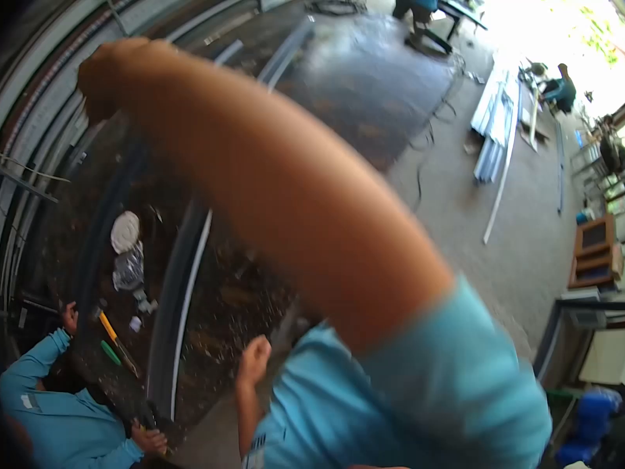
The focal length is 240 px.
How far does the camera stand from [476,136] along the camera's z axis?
1561 millimetres

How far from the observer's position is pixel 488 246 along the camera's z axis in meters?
1.38

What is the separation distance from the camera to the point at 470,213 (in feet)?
4.69

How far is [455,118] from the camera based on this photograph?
1.63 metres

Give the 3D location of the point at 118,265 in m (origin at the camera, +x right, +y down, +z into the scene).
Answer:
(-0.620, 0.102, 0.580)

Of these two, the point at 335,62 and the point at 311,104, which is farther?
the point at 335,62

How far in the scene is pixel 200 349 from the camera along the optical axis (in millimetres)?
555

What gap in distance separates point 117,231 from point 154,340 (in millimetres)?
390

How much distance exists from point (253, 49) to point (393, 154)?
2.759 ft

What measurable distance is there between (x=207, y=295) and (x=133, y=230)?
34.8 centimetres

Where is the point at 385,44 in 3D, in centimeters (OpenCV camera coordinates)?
(36.4, -98.0, 91.5)

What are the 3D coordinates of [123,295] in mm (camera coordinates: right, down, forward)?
(-593, 190, 564)

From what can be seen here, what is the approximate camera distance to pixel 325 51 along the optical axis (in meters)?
0.89

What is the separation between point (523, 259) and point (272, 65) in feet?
7.07

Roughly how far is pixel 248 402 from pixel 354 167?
47.8 cm

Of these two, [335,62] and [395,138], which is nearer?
[395,138]

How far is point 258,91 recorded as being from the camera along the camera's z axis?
10.6 centimetres

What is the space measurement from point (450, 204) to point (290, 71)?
4.292 feet

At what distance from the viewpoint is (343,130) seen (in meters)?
0.73

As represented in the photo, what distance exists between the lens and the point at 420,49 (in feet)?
2.97
